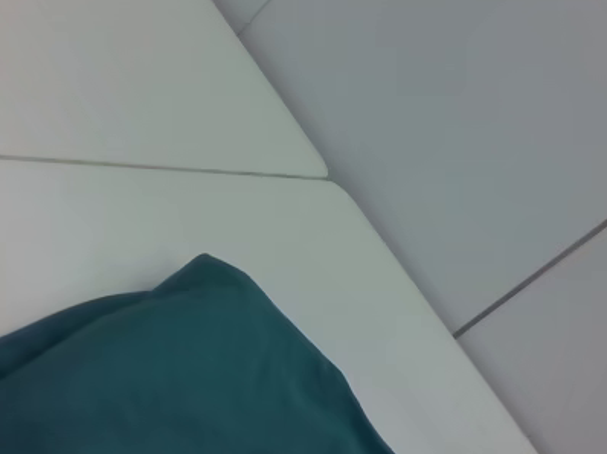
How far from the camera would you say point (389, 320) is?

78.0 centimetres

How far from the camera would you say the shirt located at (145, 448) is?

43.4 centimetres

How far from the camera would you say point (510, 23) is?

84.6 centimetres

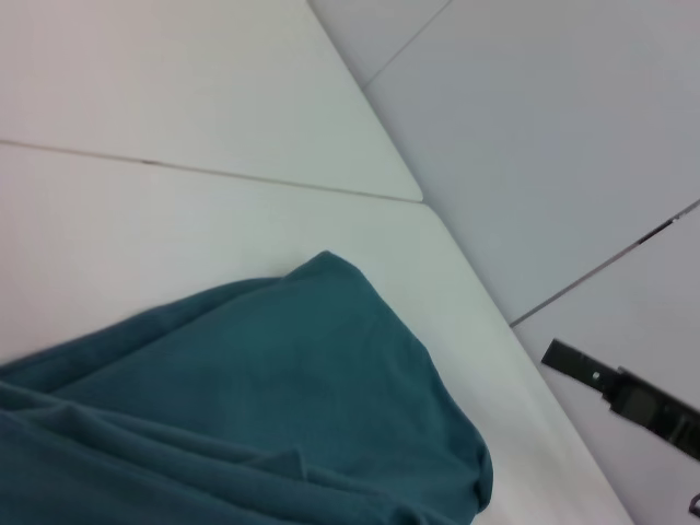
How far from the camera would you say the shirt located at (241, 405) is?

38.4 centimetres

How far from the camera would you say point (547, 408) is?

75.2 centimetres

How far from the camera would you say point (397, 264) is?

68.5 centimetres

